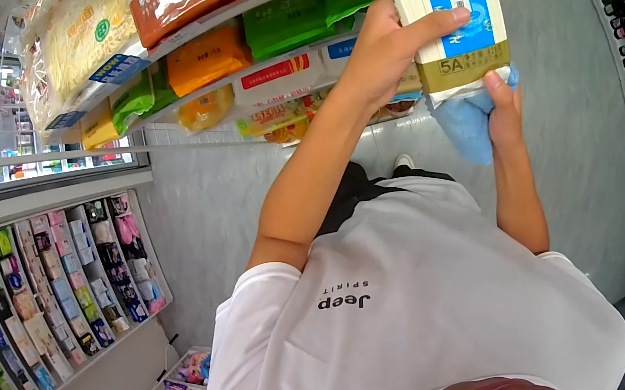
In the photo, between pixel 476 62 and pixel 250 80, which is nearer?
pixel 476 62

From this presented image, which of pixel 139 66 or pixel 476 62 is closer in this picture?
pixel 476 62

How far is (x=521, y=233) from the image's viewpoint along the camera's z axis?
0.33 m

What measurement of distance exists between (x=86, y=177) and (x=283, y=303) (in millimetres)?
1888

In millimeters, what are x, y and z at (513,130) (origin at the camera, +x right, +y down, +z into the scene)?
(207, -65, 244)

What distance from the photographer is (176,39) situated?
25.2cm

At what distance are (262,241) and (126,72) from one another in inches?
10.99

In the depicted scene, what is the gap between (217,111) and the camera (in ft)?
2.33

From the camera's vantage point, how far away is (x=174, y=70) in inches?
14.73

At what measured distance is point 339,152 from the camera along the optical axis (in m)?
0.29

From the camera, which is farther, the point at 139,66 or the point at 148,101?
the point at 148,101

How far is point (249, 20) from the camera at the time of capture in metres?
0.34

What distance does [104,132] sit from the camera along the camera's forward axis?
1.371ft

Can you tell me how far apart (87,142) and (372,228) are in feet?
1.75

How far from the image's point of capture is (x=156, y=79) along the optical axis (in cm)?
39.2

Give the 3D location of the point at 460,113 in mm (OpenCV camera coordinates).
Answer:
(153, -84, 265)

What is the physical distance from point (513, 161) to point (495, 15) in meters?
0.18

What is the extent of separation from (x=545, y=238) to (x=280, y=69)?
25.34 inches

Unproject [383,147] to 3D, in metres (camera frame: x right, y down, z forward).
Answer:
(0.372, -0.248, 1.477)

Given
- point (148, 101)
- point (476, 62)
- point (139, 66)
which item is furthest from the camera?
point (148, 101)

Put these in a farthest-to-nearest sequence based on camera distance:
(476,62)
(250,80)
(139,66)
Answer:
1. (250,80)
2. (139,66)
3. (476,62)

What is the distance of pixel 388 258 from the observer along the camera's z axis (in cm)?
31.1

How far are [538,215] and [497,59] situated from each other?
9.93 inches
